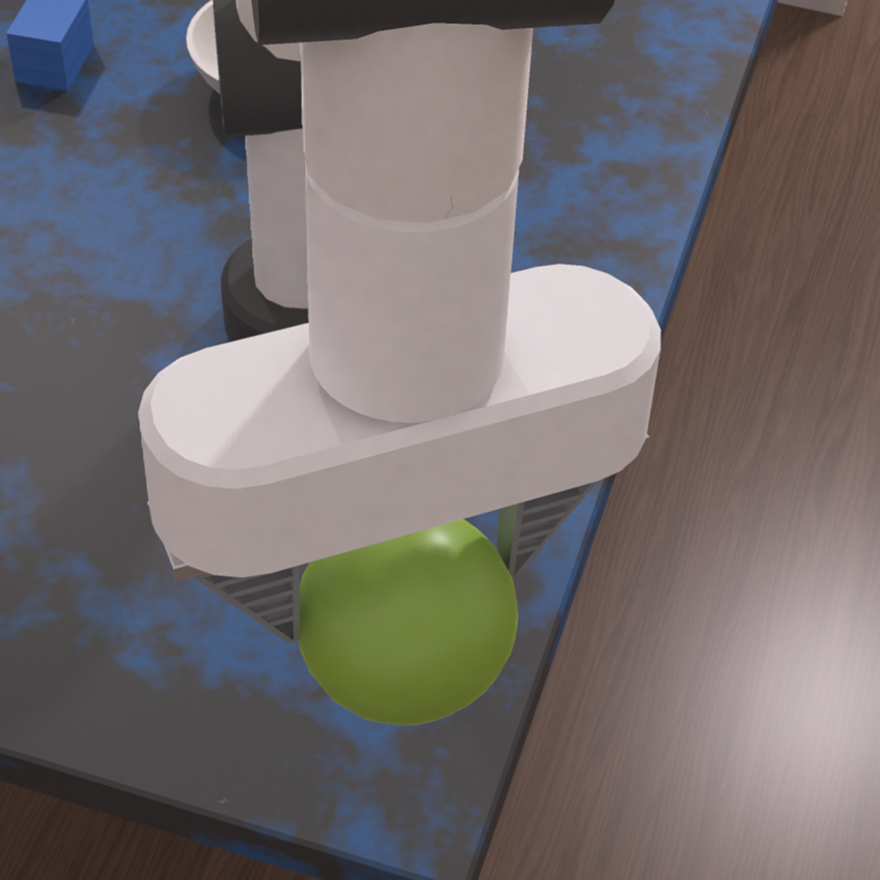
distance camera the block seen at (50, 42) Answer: Roughly 1.108 m.
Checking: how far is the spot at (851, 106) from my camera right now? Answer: Roughly 2.109 m.
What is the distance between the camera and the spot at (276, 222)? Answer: Roughly 0.931 m.
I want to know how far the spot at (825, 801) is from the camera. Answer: Roughly 1.542 m.
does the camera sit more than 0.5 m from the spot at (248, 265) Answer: Yes.
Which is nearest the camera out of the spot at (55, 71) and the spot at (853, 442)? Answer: The spot at (55, 71).
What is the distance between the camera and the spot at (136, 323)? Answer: Roughly 1.012 m.
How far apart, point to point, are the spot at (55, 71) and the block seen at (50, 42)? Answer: Roughly 0.021 m.
